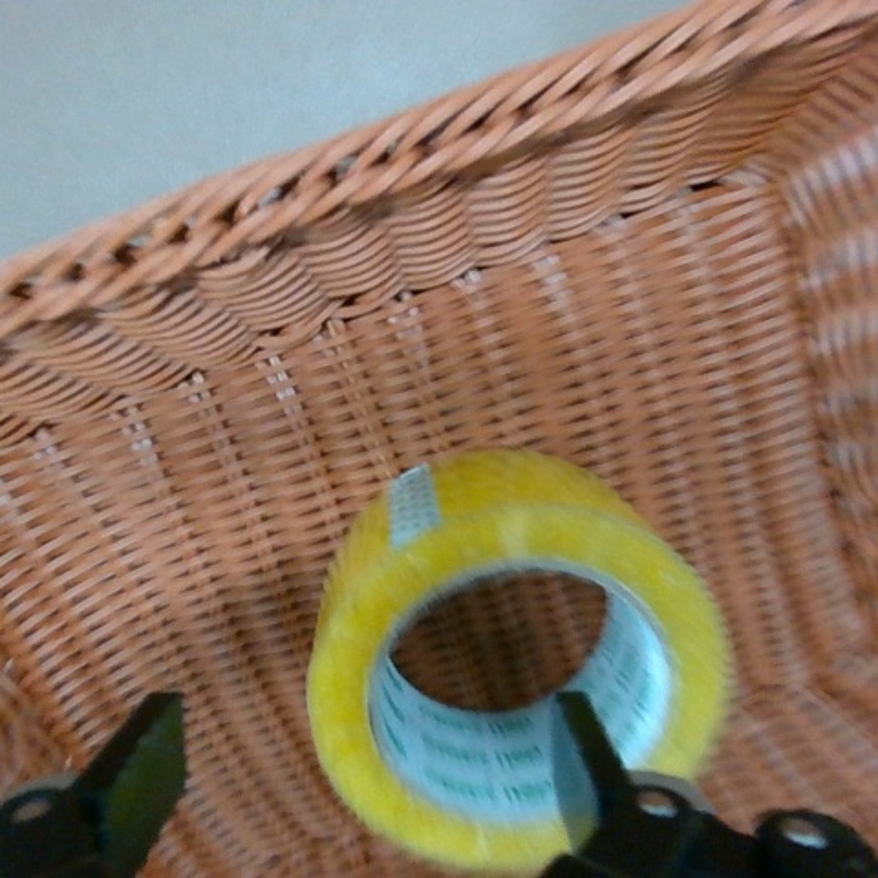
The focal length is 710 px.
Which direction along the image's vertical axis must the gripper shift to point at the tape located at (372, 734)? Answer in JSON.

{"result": "down"}

